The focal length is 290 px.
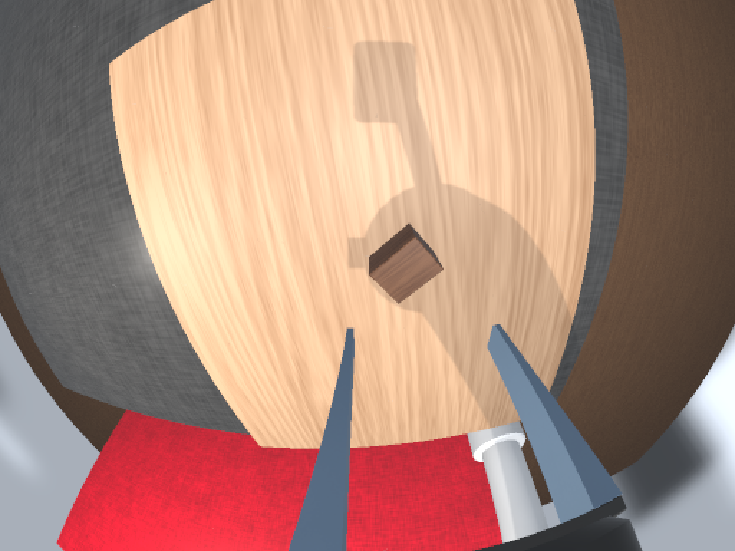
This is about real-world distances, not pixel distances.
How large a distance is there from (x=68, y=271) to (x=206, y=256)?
10.77 inches

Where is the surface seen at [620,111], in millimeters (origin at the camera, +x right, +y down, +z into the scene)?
(246, -160, 167)

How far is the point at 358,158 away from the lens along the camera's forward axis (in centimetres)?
20.3

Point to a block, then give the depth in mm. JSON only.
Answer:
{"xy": [404, 264], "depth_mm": 204}

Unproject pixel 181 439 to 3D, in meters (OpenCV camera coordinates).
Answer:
(-0.494, 0.437, 0.562)

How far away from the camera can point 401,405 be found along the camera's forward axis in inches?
12.84

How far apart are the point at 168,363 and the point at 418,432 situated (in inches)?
14.02

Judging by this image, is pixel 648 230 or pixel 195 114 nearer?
pixel 195 114

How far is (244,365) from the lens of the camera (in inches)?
11.78

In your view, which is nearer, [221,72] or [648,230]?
[221,72]

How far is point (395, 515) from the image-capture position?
1.361 ft

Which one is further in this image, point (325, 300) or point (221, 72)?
point (325, 300)

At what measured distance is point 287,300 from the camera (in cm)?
25.9

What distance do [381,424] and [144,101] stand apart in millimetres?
453

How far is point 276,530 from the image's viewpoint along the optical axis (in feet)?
1.259

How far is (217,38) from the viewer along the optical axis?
152mm

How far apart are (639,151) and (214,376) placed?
5.322 feet

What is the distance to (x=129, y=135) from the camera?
18.2 cm
